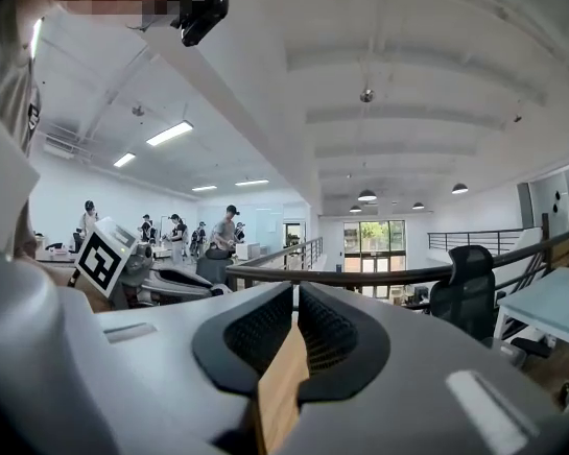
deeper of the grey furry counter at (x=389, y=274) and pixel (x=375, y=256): not in view
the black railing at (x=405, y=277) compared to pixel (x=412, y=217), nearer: black railing at (x=405, y=277)
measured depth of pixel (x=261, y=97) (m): 1.23
